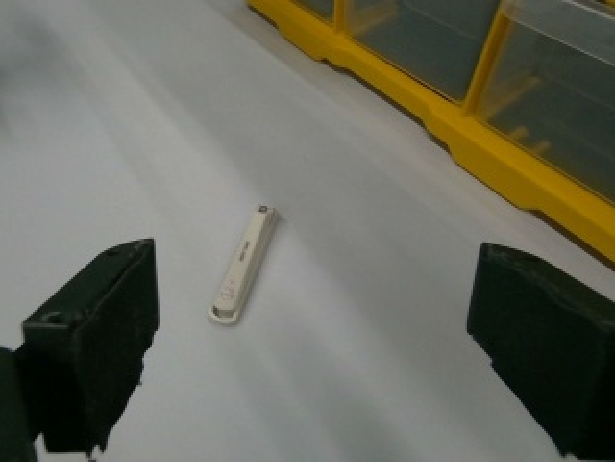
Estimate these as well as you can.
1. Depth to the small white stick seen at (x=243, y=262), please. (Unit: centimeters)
21.9 centimeters
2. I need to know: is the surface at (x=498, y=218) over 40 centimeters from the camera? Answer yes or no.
no
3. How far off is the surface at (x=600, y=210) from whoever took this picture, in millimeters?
217 millimeters
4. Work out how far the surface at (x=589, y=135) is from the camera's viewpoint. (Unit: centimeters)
21.1 centimeters
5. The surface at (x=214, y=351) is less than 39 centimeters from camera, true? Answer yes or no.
yes
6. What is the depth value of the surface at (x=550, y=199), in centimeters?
22.7 centimeters
